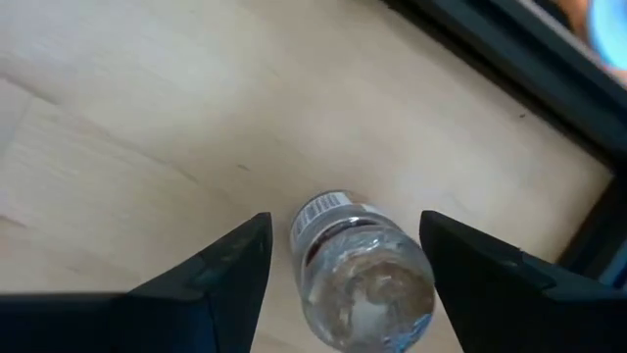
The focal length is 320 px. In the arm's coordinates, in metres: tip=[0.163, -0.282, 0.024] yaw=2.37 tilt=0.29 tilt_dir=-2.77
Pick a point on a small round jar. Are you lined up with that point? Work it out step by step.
Small round jar: pixel (362, 279)
Spot straight below the gripper: (344, 230)
Offset right in the image ≈ 0.000 m
Offset up in the image ≈ -0.007 m
Image right, in the arm's axes = (cos(yaw), sin(yaw)) = (cos(2.37), sin(2.37)) = (-0.717, 0.697)
Image up, in the arm's axes = (-sin(yaw), cos(yaw)) = (-0.697, -0.717)
Move = offset right × image right + offset up × image up = 0.000 × (-0.717, 0.697) + (-0.007) × (-0.697, -0.717) = (0.005, 0.005) m
Goal = tip + move = (0.163, -0.282) + (0.005, 0.005) = (0.168, -0.277) m
Length of the move = √(0.005² + 0.005²) = 0.007 m
Lined up (within 0.02 m)? 0.007 < 0.02, so yes
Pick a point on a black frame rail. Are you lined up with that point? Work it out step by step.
Black frame rail: pixel (549, 68)
Spot straight below the gripper: (344, 230)
Offset right in the image ≈ 0.089 m
Offset up in the image ≈ 0.060 m
Image right, in the arm's axes = (cos(yaw), sin(yaw)) = (cos(2.37), sin(2.37)) = (-0.717, 0.697)
Image up, in the arm's axes = (-sin(yaw), cos(yaw)) = (-0.697, -0.717)
Move = offset right × image right + offset up × image up = 0.089 × (-0.717, 0.697) + 0.060 × (-0.697, -0.717) = (-0.106, 0.019) m
Goal = tip + move = (0.163, -0.282) + (-0.106, 0.019) = (0.057, -0.263) m
Length of the move = √((-0.106)² + 0.019²) = 0.108 m
Lined up (within 0.02 m)? 0.108 ≥ 0.02, so no
